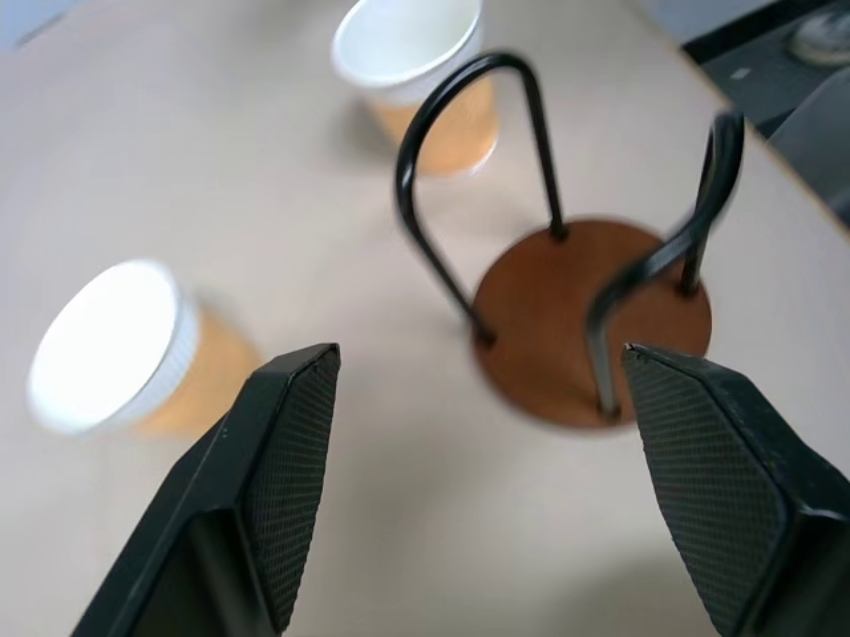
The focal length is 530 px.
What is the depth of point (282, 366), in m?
0.084
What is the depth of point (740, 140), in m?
0.116
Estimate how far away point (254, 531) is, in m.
0.062
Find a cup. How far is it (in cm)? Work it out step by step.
Location: (134, 357)
Endpoints: (78, 433), (196, 302)
Size in the image = sqrt((196 - 78)**2 + (433 - 302)**2) = 176 px
Real size ~ 7.4 cm
Distance from the camera = focal length * real size / size in the image = 530 * 7.4 / 176 = 22.3 cm
